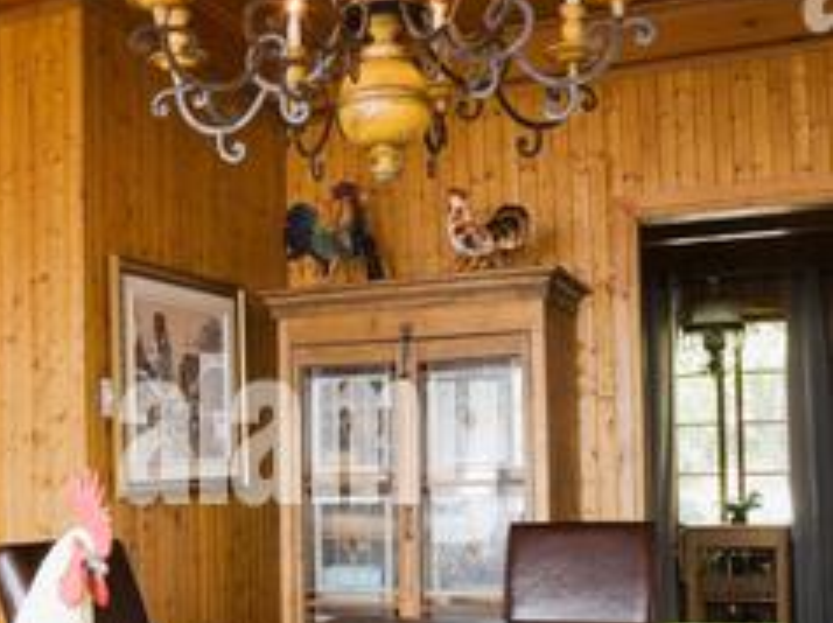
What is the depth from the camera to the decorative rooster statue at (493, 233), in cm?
430.5
